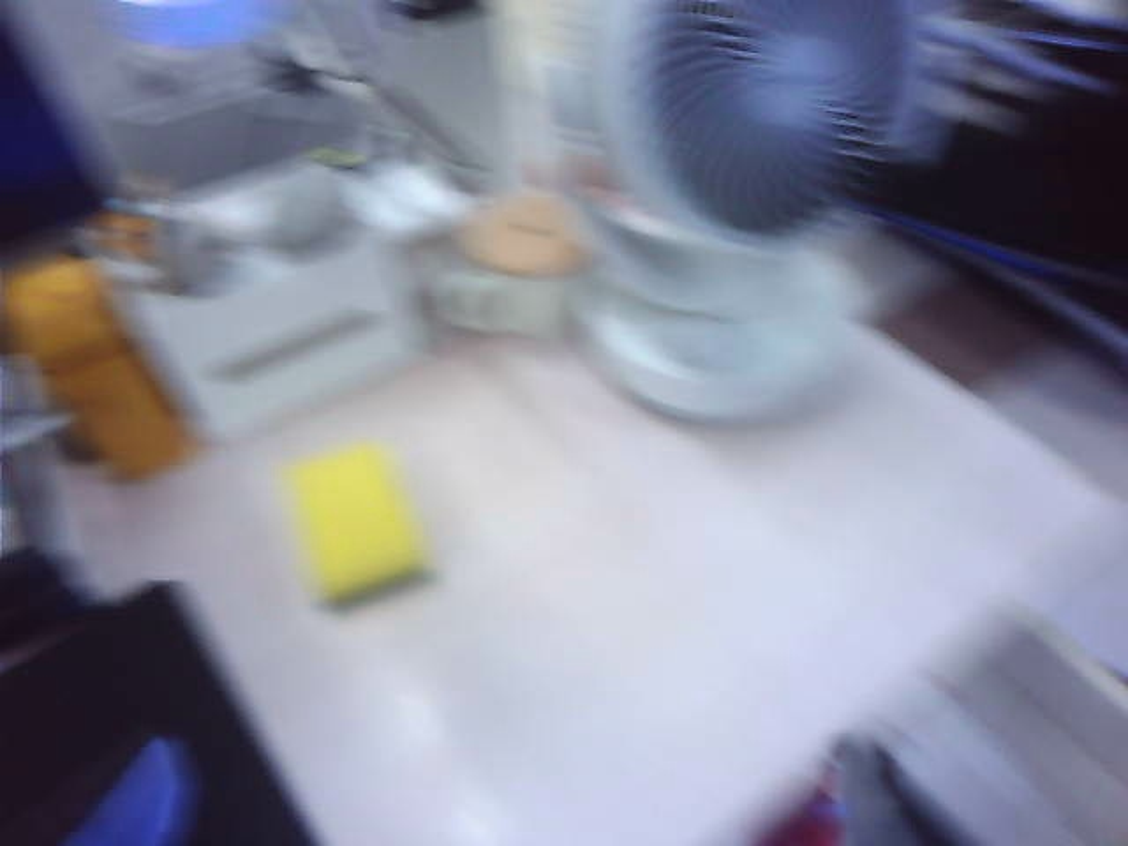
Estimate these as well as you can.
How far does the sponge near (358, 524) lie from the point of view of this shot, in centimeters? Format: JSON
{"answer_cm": 50.4}

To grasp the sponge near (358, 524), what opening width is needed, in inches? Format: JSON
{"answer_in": 2.6}

